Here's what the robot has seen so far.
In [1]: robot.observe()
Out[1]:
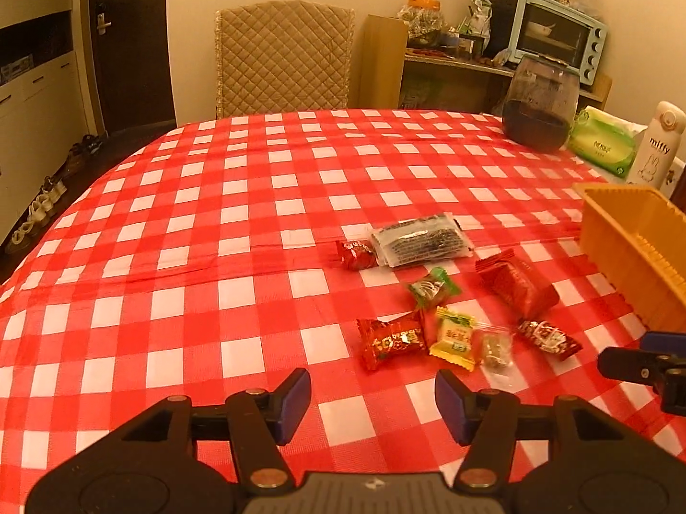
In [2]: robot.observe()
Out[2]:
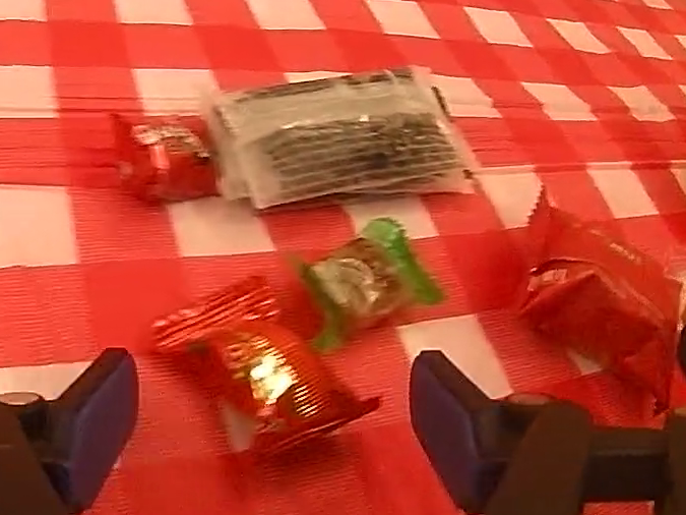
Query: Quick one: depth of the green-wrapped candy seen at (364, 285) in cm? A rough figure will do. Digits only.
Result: 19
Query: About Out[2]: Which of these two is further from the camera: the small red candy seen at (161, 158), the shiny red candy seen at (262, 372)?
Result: small red candy
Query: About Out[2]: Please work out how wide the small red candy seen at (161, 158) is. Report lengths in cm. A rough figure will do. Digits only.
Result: 3
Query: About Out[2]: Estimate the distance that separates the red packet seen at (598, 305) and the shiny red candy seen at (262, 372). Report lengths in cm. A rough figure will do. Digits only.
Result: 10
